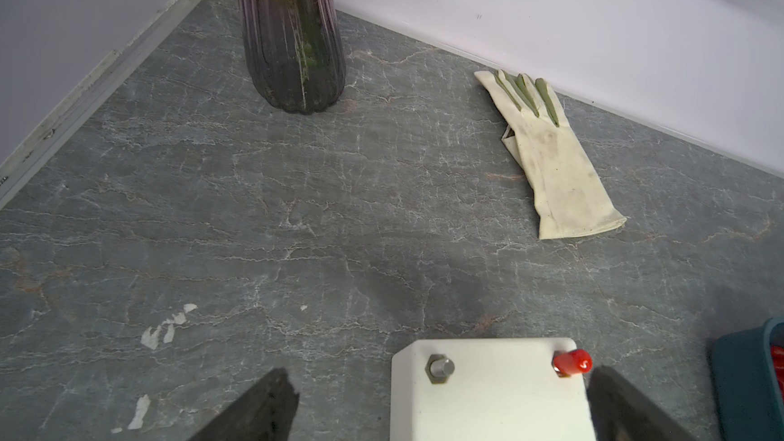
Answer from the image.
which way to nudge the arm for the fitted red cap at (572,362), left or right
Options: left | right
right
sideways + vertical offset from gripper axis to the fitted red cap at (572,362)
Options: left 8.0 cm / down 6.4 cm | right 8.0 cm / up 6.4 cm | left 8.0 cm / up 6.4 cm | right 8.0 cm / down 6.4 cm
right 8.0 cm / down 6.4 cm
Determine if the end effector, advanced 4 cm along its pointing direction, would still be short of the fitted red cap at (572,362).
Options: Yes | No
Yes
